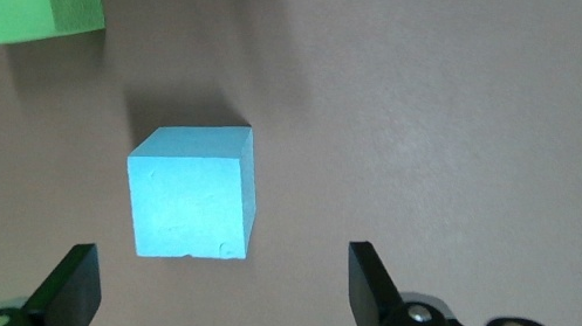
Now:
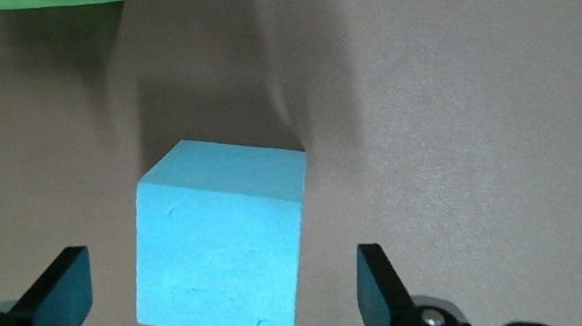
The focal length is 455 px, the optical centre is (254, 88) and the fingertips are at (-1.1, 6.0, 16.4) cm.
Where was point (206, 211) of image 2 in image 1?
[177, 171]
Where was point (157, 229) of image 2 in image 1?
[144, 187]
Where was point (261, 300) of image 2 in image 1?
[221, 230]
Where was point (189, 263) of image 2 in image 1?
[168, 209]
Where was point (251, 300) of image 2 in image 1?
[214, 230]
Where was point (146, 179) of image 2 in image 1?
[134, 154]
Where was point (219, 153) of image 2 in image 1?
[186, 133]
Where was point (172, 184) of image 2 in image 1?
[152, 155]
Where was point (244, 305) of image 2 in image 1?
[209, 234]
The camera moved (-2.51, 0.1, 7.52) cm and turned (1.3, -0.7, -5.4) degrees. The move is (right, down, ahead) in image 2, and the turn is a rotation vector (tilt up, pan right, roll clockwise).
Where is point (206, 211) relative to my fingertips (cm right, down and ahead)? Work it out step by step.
Same point in image 1: (177, 171)
Lens distortion: small
Without the rotation = (177, 171) rotated by (-1.3, 0.7, 5.4) degrees = (174, 174)
Shift in y = 174 − 211 = -37 px
Pixels from centre = 174 − 88 = 86 px
Depth = (focal length × move down − pixels from centre × move ahead) ÷ shift = (455 × 0.1 − 86 × 7.52) ÷ (-37) = (45.5 − 646.72) ÷ (-37) = -601.22 ÷ (-37) = 16.2 cm
Right of the camera = (x − centre x) × depth ÷ focal length = (206 − 254) × 16.2 ÷ 455 = -1.7 cm
Down from the camera = (y − centre y) × depth ÷ focal length = (211 − 88) × 16.2 ÷ 455 = 4.4 cm
From the fingertips = (right, down, depth) − fingertips = (-1.7, 4.4, 16.2) − (-1.1, 6.0, 16.4) = (-0.6, -1.6, -0.2) cm
Between the fingers? maybe
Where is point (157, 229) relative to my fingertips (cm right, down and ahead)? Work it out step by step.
Same point in image 1: (144, 187)
Lens distortion: small
Without the rotation = (144, 187) rotated by (-1.3, 0.7, 5.4) degrees = (140, 187)
Shift in y = 187 − 229 = -42 px
Pixels from centre = 187 − 88 = 99 px
Depth = (focal length × move down − pixels from centre × move ahead) ÷ shift = (455 × 0.1 − 99 × 7.52) ÷ (-42) = (45.5 − 744.48) ÷ (-42) = -698.98 ÷ (-42) = 16.6 cm
Right of the camera = (x − centre x) × depth ÷ focal length = (157 − 254) × 16.6 ÷ 455 = -3.5 cm
Down from the camera = (y − centre y) × depth ÷ focal length = (229 − 88) × 16.6 ÷ 455 = 5.1 cm
From the fingertips = (right, down, depth) − fingertips = (-3.5, 5.1, 16.6) − (-1.1, 6.0, 16.4) = (-2.4, -0.9, 0.2) cm
Between the fingers? maybe
